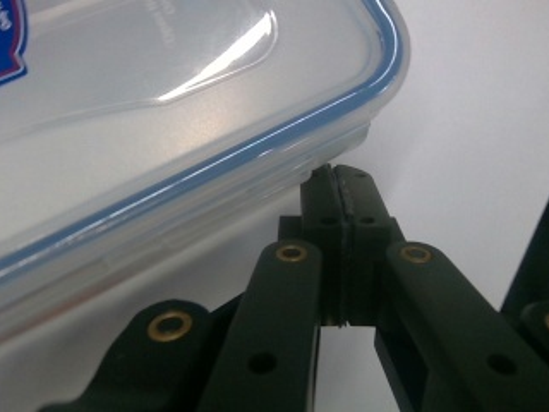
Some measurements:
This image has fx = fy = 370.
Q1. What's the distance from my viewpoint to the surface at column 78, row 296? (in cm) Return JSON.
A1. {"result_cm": 11.7}

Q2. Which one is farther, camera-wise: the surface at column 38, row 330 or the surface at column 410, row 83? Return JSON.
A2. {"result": "surface at column 410, row 83"}

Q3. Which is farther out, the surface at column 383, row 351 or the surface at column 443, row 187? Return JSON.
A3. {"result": "surface at column 443, row 187"}

